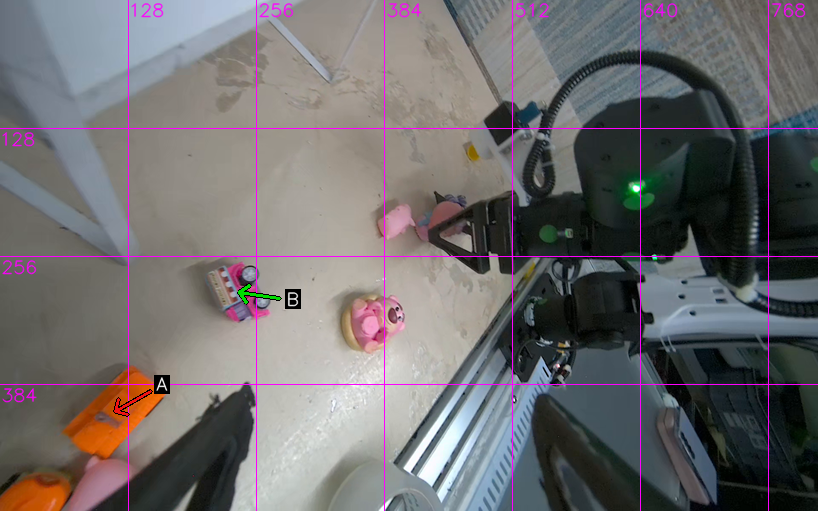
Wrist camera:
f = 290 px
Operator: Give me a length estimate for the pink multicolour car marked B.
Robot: 4.2 centimeters.
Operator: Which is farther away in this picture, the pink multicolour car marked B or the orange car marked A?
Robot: The pink multicolour car.
